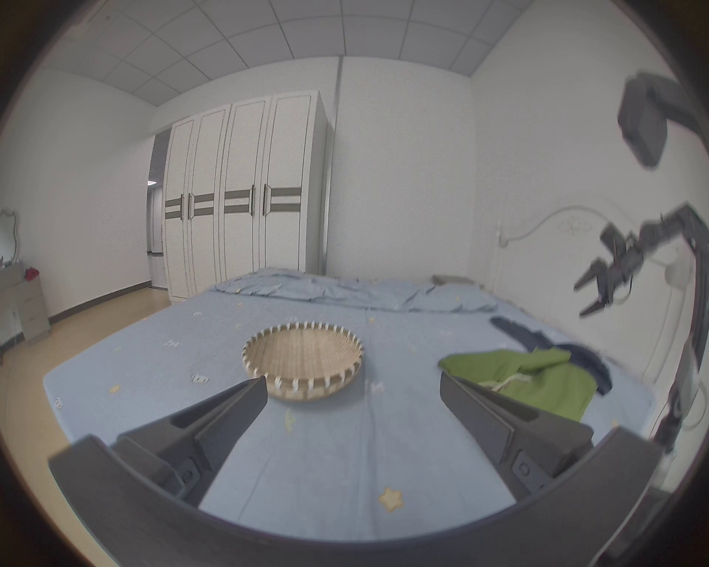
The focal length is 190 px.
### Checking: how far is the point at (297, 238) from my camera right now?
The camera is 4.6 feet from the point at (297, 238).

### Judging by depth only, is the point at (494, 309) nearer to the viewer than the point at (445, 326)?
Nope.

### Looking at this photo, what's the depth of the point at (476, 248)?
Looks like 5.7 feet.

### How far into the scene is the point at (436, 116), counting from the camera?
The camera is 5.0 feet from the point at (436, 116).

